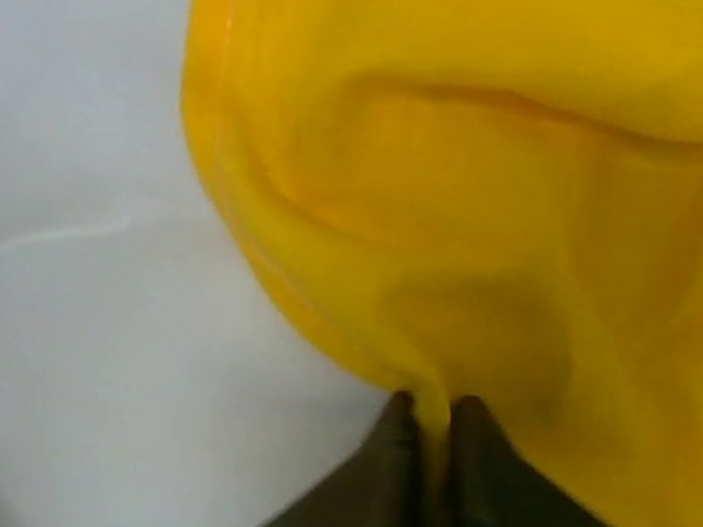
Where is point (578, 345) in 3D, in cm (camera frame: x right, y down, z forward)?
(4.5, 1.6, 14.4)

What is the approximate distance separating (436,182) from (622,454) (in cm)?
6.6

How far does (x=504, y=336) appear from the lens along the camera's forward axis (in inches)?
5.81

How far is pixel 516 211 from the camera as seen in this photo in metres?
0.149

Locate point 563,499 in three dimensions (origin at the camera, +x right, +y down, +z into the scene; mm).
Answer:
(26, 29, 88)

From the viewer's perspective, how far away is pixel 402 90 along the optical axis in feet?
0.505

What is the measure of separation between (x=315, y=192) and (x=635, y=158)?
0.221 ft

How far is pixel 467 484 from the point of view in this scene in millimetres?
95

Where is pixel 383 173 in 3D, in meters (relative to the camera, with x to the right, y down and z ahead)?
(0.007, -0.019, 0.156)

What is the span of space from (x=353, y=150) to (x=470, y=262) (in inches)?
1.34

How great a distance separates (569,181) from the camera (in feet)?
0.494

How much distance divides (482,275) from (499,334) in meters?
0.012

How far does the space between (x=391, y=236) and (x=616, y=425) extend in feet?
0.196

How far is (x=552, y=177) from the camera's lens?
0.493ft

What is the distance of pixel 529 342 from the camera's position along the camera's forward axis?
0.146 meters

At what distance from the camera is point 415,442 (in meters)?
0.116

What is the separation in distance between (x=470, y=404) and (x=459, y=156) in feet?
0.168

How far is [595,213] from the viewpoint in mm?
150
